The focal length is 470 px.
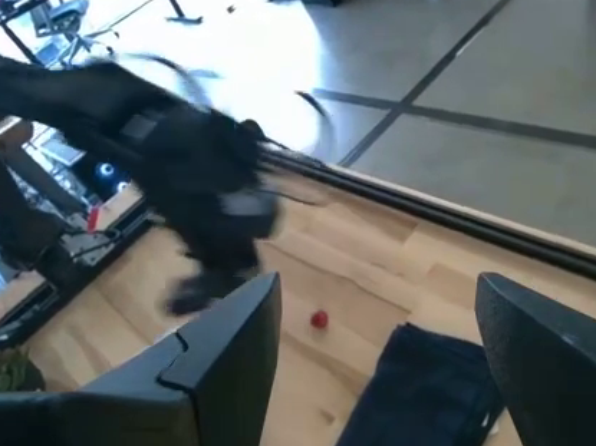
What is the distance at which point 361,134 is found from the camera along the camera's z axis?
2337 mm

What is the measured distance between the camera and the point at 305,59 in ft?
10.377

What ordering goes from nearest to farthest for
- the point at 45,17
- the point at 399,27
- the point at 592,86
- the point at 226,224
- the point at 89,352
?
1. the point at 226,224
2. the point at 89,352
3. the point at 592,86
4. the point at 399,27
5. the point at 45,17

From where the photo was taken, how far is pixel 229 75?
11.478ft

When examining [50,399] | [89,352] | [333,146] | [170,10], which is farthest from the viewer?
[170,10]

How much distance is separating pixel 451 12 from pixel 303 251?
2726 mm

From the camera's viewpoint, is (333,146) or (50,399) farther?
(333,146)

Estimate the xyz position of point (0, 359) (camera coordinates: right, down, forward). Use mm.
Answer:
(-376, 174, 640)

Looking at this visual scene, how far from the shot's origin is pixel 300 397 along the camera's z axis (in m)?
0.527

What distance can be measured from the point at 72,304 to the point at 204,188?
0.539 metres

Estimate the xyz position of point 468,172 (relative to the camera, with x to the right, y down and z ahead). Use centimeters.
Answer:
(70.5, -20.7, 186.5)

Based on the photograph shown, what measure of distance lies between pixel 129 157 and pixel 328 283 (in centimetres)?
31.4

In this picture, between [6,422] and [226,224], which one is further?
[226,224]

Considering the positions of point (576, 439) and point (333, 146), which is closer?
point (576, 439)

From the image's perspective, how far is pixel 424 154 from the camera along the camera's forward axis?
2049mm

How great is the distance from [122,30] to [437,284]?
5.297m

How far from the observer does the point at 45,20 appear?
15.105 ft

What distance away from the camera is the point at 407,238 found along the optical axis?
0.616m

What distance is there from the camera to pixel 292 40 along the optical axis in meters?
3.477

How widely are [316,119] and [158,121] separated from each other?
2252 millimetres

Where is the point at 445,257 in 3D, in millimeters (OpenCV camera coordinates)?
(185, 43, 571)

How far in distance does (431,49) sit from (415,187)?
3.728ft

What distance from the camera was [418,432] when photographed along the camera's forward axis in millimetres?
439
